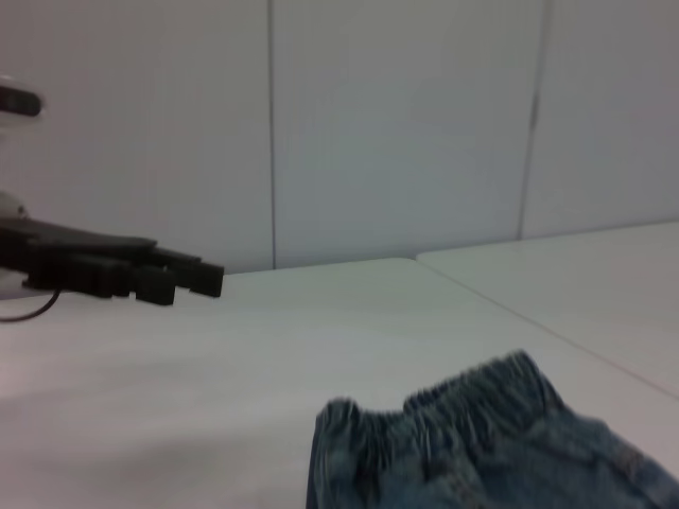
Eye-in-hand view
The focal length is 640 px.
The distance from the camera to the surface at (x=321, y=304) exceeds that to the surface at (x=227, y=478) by 30.3cm.
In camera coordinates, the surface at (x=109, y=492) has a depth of 41.0cm.
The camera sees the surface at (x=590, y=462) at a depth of 40.7cm.
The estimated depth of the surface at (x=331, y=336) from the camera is 64.3cm.
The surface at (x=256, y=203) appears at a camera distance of 81.8cm.
